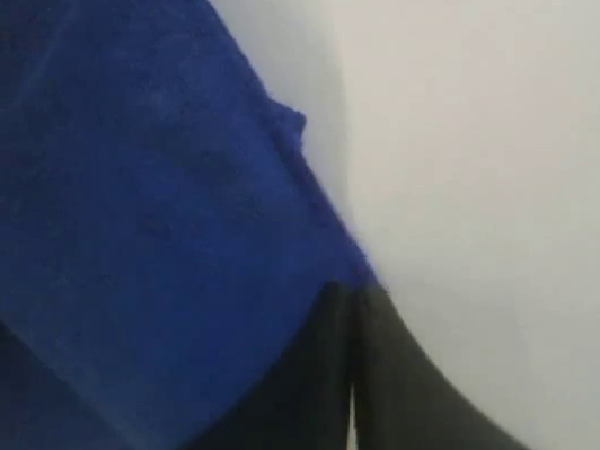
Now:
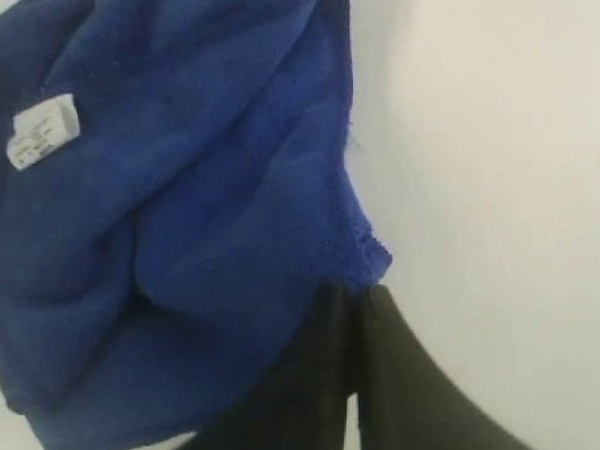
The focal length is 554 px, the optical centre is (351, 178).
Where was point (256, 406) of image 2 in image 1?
on the gripper
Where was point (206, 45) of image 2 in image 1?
out of view
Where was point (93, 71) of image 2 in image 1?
out of view
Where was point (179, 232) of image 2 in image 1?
out of view
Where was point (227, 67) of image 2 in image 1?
out of view
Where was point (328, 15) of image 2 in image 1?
out of view
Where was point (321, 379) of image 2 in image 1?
on the gripper
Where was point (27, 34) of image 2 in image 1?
out of view
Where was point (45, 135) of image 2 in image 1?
out of view
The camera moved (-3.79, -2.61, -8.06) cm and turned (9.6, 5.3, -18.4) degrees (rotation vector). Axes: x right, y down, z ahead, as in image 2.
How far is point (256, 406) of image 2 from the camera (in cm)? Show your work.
In image 1: it moves with the camera, so can't triangulate
Depth by eye ≈ 7.2 cm
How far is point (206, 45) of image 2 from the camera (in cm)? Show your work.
In image 1: out of view, so can't triangulate
Depth by eye ≈ 18.7 cm
